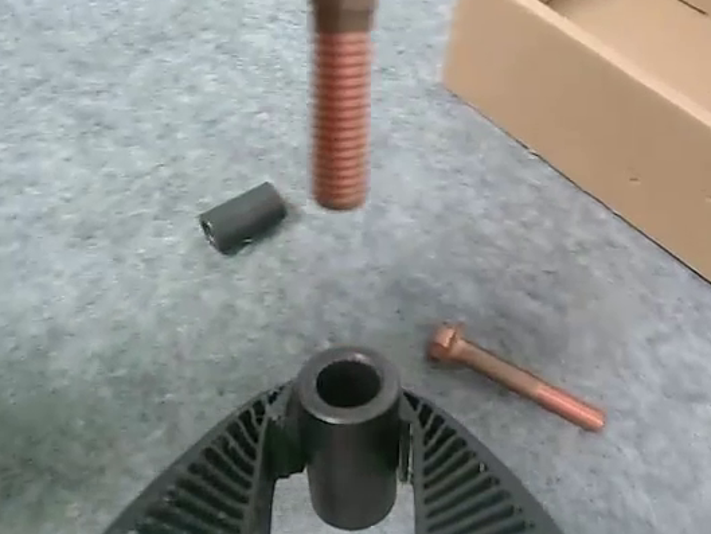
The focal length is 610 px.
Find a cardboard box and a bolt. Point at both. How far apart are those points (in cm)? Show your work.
Cardboard box: pixel (637, 84), depth ≈ 25.2 cm
Bolt: pixel (446, 347), depth ≈ 24.1 cm
Offset in the image plane ≈ 13.3 cm
Depth offset = 25.2 - 24.1 = 1.1 cm
Total distance = √(offset in the image plane² + depth offset²) = √(13.3² + 1.1²) = 13.3 cm
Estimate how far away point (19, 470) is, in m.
0.22
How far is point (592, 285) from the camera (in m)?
0.28
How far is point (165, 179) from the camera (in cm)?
28.6
